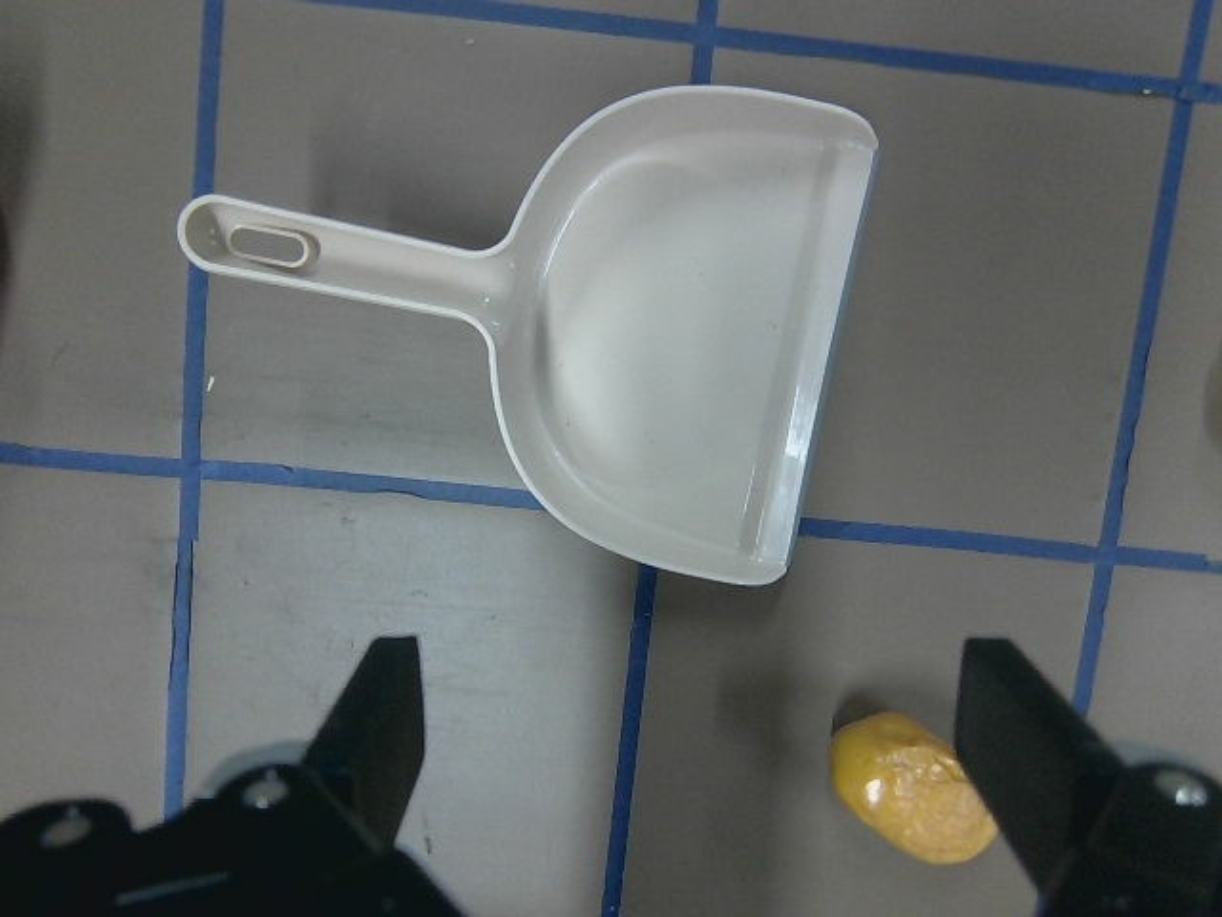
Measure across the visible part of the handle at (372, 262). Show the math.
Physical size ≈ 13.7 cm
Edge pixels: (178, 222), (505, 291)
Size in pixels = √((505 − 178)² + (291 − 222)²) = 334 px
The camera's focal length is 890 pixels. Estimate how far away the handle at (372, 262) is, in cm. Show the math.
Depth = focal length × physical size ÷ size in pixels = 890 × 13.7 ÷ 334 = 36.5 cm
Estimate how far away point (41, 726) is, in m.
0.470
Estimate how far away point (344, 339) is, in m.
0.450
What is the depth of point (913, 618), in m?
0.471
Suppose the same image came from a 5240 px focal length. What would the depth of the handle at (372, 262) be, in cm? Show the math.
Depth = focal length × physical size ÷ size in pixels = 5240 × 13.7 ÷ 334 = 214.9 cm
